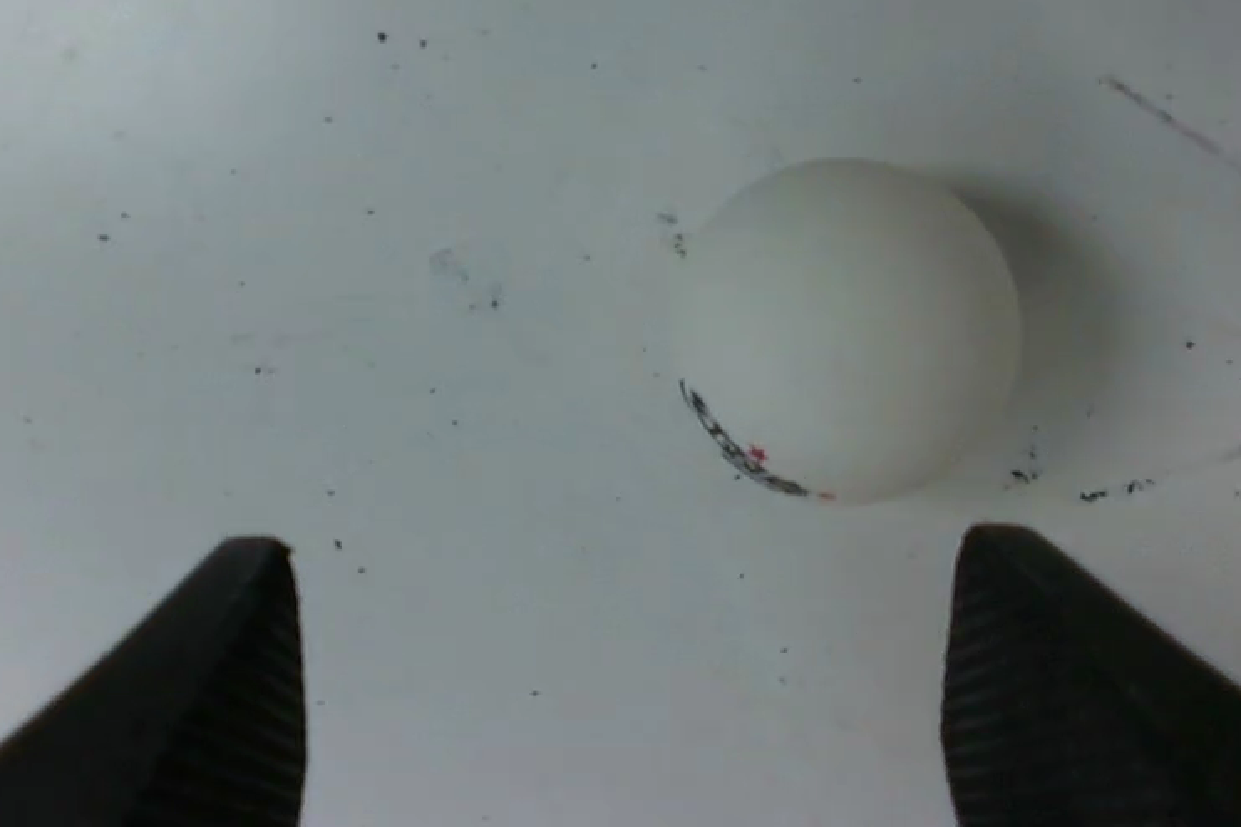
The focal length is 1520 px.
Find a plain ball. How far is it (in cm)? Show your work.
Location: (844, 293)
Opposite edges: (677, 331), (1019, 331)
Apparent span = 1019 - 677 = 342 px
Real span: about 3.8 cm
Depth = focal length * real span / apparent span = 1520 * 3.8 / 342 = 16.9 cm
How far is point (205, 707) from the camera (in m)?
0.092
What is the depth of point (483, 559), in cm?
20.9
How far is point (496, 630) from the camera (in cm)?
20.9
